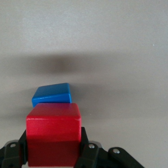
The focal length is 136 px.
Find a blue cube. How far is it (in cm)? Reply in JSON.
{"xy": [51, 93], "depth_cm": 17.5}
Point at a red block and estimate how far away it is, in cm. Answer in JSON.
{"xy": [53, 138], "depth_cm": 12.3}
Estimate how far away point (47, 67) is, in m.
0.206
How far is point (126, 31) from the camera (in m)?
0.194
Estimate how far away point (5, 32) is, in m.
0.191
